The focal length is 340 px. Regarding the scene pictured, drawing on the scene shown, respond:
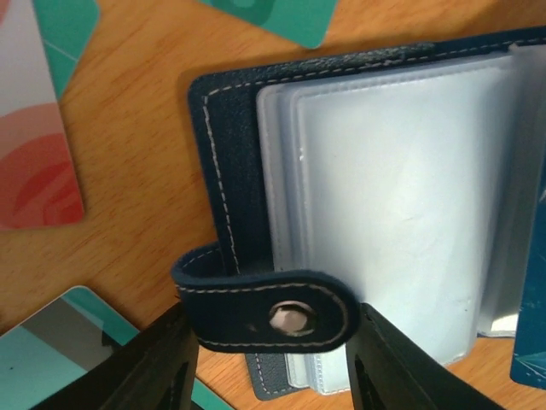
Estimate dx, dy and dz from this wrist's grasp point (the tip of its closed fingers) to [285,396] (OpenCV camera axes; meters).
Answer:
(0.005, 0.036, 0.023)

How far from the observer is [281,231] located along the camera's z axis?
0.269 feet

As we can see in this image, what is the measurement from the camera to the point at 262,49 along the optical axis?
7.3cm

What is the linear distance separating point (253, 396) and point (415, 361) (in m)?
0.073

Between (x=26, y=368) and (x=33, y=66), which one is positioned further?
(x=26, y=368)

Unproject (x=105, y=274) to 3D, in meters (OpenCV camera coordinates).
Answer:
(-0.043, 0.019, 0.086)

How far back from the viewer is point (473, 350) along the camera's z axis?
0.133 metres

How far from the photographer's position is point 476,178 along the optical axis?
0.273 feet

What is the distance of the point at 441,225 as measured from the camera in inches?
3.40

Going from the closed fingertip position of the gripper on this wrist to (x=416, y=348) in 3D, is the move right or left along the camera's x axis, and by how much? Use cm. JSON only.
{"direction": "right", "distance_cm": 2.9}

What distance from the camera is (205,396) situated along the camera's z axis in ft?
0.356

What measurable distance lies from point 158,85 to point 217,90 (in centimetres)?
1.3

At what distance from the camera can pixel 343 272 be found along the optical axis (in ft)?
0.281

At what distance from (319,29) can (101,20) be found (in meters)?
0.045

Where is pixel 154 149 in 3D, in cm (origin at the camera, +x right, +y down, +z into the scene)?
(-2.7, -1.2, 7.7)

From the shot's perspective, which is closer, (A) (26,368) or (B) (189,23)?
(B) (189,23)

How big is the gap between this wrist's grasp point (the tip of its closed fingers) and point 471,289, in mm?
59

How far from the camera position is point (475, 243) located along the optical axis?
9.1 cm

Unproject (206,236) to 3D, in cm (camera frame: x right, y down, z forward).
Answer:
(-1.7, 0.9, 8.8)

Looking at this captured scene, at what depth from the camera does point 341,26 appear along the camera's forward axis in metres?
0.075

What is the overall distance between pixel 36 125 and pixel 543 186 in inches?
4.42

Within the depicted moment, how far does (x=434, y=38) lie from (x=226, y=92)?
0.053m

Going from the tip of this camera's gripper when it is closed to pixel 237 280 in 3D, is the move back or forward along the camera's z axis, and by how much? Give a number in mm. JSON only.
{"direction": "back", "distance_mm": 24}

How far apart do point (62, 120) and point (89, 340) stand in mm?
59
